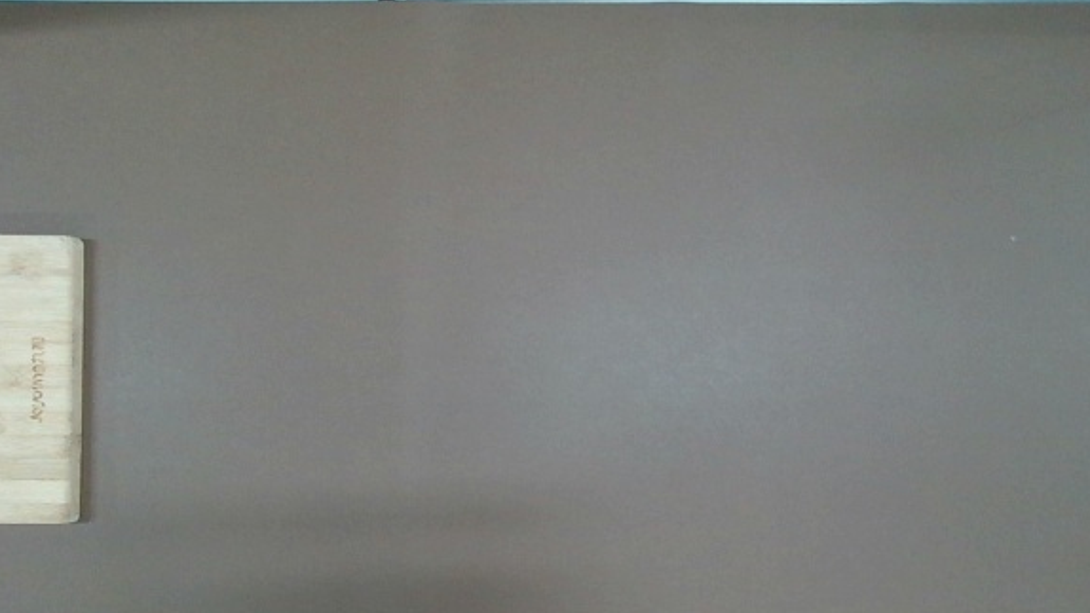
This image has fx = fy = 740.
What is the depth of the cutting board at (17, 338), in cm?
61.1
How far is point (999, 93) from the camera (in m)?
0.618
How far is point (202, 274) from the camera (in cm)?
61.7
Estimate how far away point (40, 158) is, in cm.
61.6
